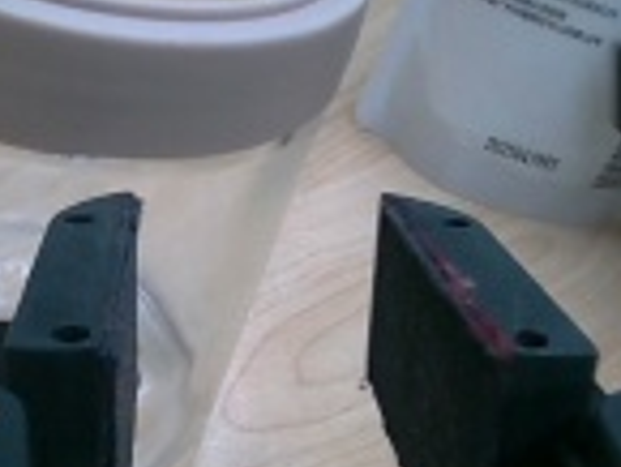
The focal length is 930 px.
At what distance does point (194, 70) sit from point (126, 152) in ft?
0.04

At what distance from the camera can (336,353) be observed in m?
0.21

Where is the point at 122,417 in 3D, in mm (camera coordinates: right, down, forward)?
(-16, 16, 77)

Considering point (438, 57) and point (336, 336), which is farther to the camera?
point (438, 57)

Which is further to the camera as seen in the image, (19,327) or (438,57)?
(438,57)

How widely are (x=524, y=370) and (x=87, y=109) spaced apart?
5.3 cm

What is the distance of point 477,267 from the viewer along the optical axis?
0.300ft

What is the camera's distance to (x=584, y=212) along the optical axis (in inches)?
10.99

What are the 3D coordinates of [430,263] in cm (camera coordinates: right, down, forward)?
(1.1, 0.3, 9.2)

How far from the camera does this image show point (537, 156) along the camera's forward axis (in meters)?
0.27

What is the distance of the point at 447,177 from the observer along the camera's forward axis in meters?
0.28

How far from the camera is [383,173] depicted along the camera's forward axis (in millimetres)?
271

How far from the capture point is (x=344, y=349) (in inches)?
8.23

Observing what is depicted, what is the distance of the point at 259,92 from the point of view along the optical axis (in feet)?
0.36

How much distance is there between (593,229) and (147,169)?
20.1 cm

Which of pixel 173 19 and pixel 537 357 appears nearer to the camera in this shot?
pixel 537 357

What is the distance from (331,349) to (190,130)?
109 mm

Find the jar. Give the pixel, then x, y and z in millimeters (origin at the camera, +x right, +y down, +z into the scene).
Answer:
(53, 139), at (-29, -11, 102)
